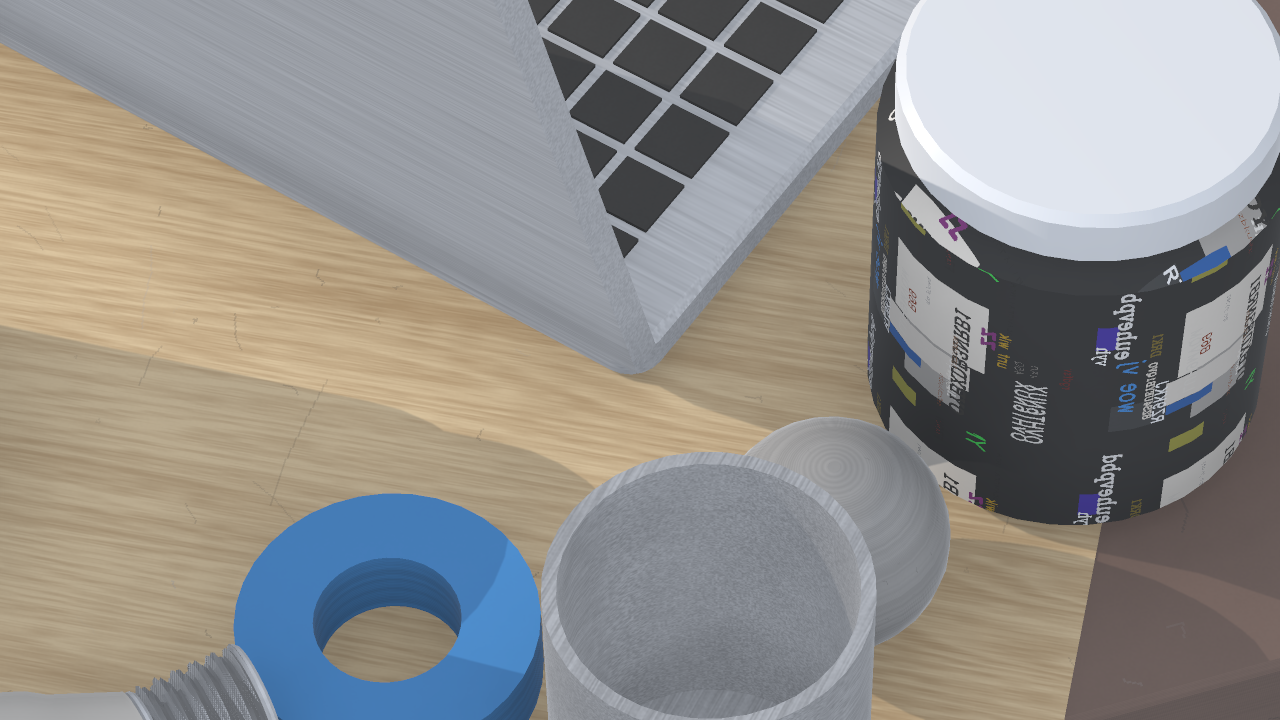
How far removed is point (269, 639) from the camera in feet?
3.116

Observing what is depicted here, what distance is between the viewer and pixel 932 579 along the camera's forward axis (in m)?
0.944

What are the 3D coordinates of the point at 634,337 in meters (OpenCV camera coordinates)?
(-0.001, -0.005, 0.992)

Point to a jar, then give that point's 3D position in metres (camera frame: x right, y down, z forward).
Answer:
(1075, 247), at (0.089, -0.023, 0.906)

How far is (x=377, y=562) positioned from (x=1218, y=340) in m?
0.187

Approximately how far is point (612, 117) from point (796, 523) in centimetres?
17.5

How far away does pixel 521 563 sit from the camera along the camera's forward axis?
960mm

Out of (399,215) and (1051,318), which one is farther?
(399,215)

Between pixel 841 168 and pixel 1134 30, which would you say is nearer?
pixel 1134 30

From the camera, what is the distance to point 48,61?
1.066m

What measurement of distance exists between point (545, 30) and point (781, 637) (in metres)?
0.194

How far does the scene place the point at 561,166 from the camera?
0.912 m

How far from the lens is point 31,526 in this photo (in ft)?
3.253

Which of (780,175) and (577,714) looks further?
(780,175)

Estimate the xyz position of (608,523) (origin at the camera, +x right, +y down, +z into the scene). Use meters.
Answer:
(-0.006, 0.033, 0.894)

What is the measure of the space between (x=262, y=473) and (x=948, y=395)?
0.158 m

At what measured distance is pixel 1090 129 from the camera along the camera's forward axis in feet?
2.996

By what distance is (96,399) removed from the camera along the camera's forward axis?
1.012 m
